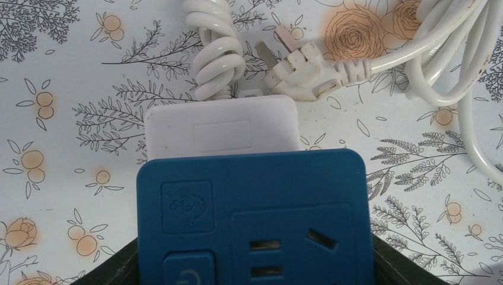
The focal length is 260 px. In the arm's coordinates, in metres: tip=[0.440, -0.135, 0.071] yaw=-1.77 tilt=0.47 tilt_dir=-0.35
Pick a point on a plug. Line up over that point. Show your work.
Plug: pixel (302, 77)
Spot straight below the gripper: (257, 234)
Error right in the image ≈ 0.027 m
Error up in the image ≈ 0.069 m
Image right, in the arm's axes = (cos(yaw), sin(yaw)) = (cos(-1.77), sin(-1.77)) = (-0.198, -0.980)
Image up, in the arm's axes = (-sin(yaw), cos(yaw)) = (0.980, -0.198)
Move = error right × image right + error up × image up = 0.027 × (-0.198, -0.980) + 0.069 × (0.980, -0.198) = (0.062, -0.040) m
Target = tip + move = (0.440, -0.135) + (0.062, -0.040) = (0.502, -0.175) m
Distance to move = √(0.062² + (-0.040)²) = 0.074 m
Already lined up (within 0.02 m)? 0.074 ≥ 0.02, so no
